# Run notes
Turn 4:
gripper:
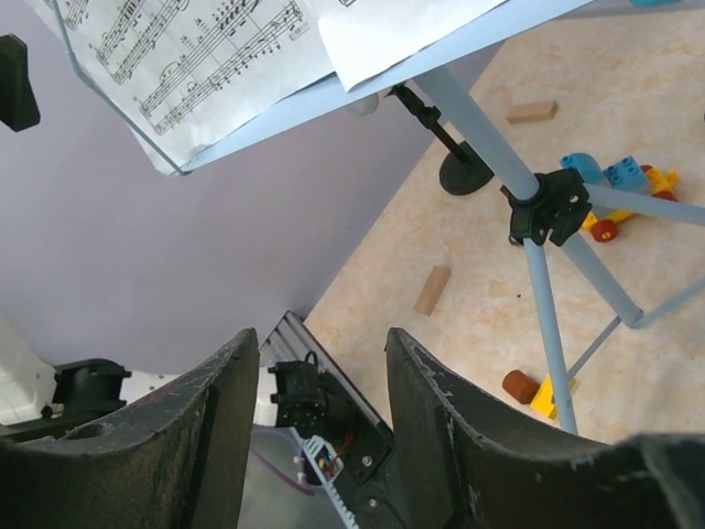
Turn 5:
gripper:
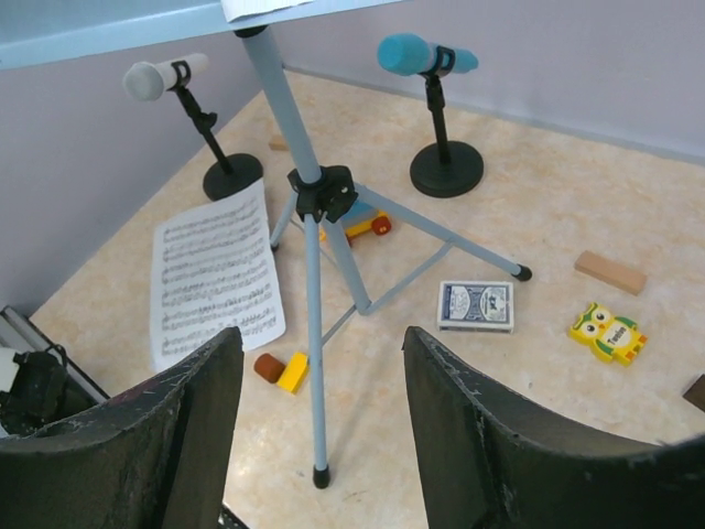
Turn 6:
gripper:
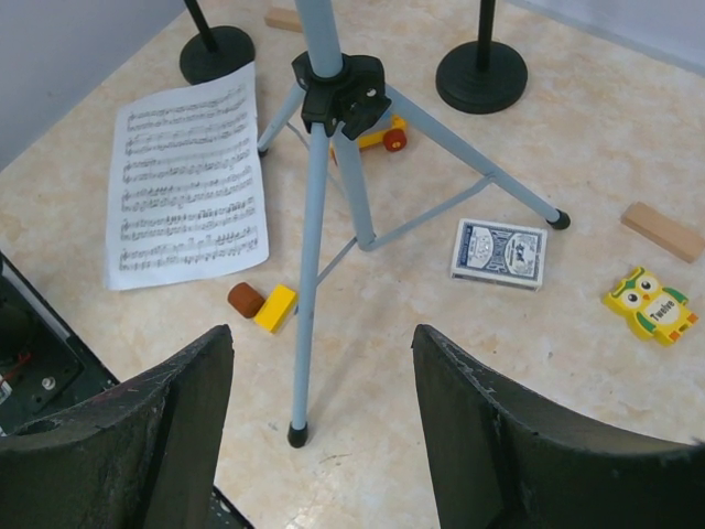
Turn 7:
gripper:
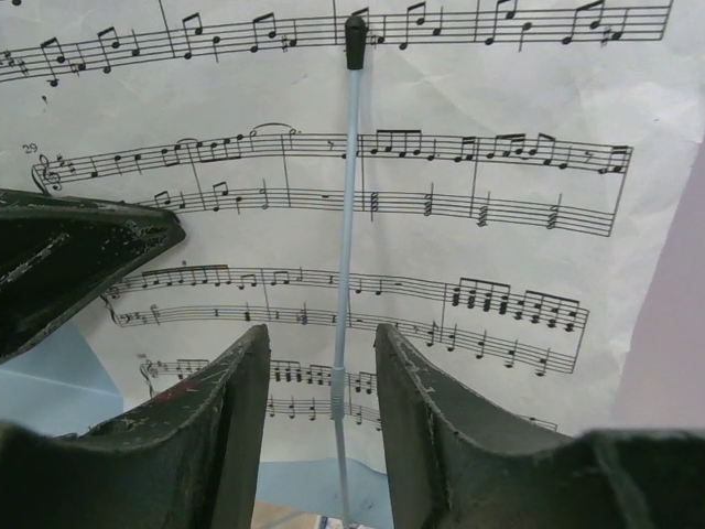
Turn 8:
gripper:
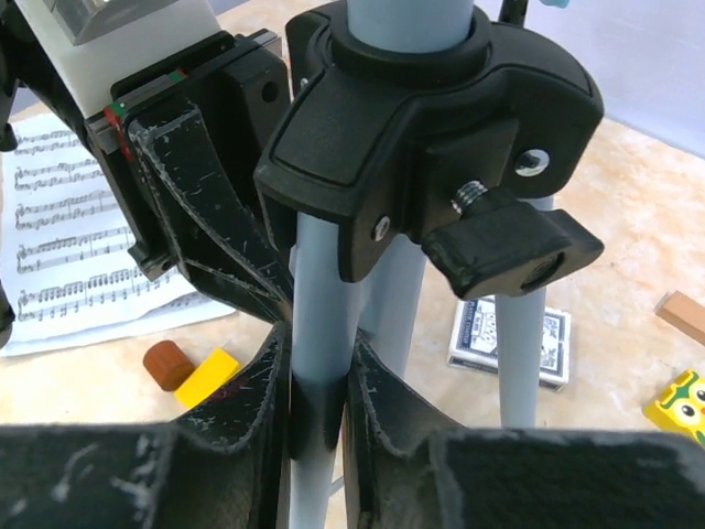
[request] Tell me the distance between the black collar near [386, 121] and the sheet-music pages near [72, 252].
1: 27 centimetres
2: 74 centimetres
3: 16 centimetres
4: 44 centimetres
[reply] 4
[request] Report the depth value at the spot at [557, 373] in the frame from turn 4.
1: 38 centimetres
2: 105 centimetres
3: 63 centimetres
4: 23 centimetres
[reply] 1
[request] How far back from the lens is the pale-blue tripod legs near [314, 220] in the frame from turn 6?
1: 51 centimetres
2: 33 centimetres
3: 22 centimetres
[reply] 2
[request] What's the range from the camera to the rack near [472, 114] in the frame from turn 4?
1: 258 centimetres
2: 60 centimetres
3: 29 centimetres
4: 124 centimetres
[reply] 3
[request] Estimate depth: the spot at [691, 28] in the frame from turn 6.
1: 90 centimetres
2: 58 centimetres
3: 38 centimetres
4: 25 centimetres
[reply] 2
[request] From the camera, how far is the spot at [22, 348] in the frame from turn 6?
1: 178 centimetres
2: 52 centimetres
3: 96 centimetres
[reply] 2
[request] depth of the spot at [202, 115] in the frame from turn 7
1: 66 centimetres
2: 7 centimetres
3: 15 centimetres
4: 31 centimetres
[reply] 3
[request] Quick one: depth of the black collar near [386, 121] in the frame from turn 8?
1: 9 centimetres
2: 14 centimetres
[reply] 1
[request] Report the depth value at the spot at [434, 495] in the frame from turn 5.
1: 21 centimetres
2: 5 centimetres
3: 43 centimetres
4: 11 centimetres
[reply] 4
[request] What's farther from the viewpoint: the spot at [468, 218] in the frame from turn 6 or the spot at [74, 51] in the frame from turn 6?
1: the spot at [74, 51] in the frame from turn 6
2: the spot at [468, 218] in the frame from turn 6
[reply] 1
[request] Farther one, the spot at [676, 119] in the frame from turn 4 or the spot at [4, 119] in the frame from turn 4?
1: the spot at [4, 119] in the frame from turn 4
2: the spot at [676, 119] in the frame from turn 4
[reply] 2
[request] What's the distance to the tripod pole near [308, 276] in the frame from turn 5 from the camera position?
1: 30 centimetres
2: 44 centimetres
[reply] 2
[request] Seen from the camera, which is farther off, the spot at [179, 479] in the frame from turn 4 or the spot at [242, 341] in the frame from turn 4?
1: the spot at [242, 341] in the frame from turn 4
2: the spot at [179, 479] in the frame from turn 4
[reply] 1
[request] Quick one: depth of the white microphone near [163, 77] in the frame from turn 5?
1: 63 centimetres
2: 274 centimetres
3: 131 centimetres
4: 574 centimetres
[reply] 1
